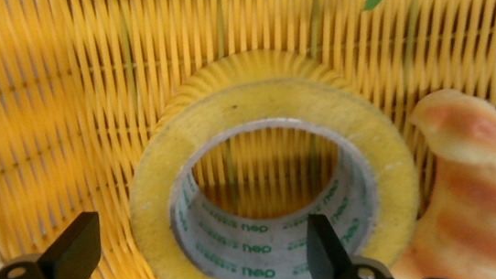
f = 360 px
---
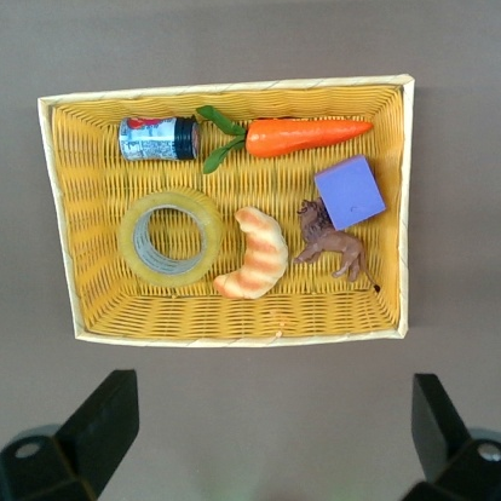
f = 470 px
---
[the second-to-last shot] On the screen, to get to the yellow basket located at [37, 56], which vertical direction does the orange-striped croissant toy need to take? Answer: up
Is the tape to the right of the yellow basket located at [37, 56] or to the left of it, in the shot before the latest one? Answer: right
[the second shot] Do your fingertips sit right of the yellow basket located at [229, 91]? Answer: yes
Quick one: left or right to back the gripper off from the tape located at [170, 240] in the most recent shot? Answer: right
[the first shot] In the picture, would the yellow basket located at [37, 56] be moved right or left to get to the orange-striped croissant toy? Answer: right
